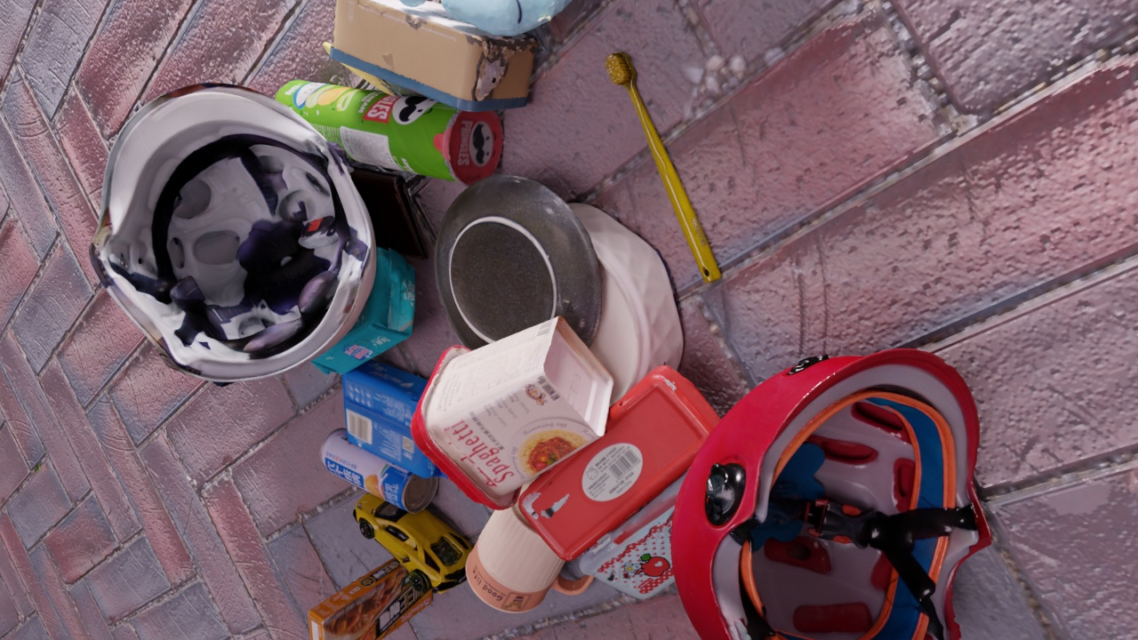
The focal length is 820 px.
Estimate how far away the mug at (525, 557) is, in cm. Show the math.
Edge pixels: (494, 512), (581, 593)
Real size across the view: about 11.3 cm
Apparent size = sqrt((581 - 494)^2 + (593 - 512)^2) = 119 px
Depth = focal length * real size / apparent size = 820 * 11.3 / 119 = 77.9 cm
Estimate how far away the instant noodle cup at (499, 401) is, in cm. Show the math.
Edge pixels: (431, 460), (585, 343)
Real size across the view: about 15.1 cm
Apparent size = sqrt((585 - 431)^2 + (460 - 343)^2) = 193 px
Depth = focal length * real size / apparent size = 820 * 15.1 / 193 = 64.2 cm
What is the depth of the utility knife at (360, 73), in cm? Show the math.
Edge pixels: (322, 43), (399, 95)
Real size across the view: about 8.4 cm
Apparent size = sqrt((399 - 322)^2 + (95 - 43)^2) = 93 px
Depth = focal length * real size / apparent size = 820 * 8.4 / 93 = 74.1 cm
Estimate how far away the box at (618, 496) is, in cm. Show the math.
Edge pixels: (563, 568), (719, 420)
Real size across the view: about 17.3 cm
Apparent size = sqrt((719 - 563)^2 + (568 - 420)^2) = 215 px
Depth = focal length * real size / apparent size = 820 * 17.3 / 215 = 66.0 cm
